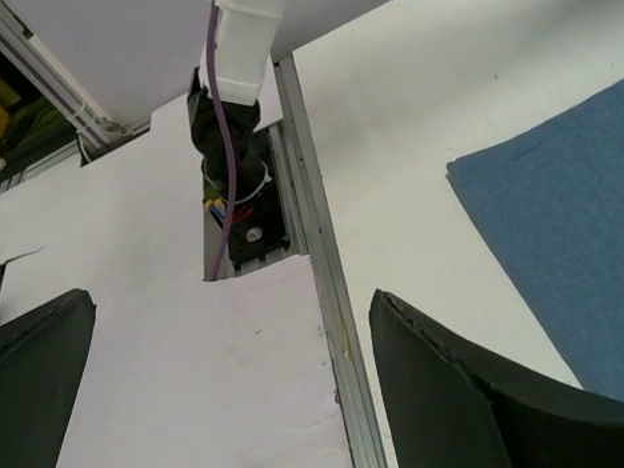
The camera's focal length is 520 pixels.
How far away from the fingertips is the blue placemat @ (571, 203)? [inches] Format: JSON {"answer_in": 14.8}
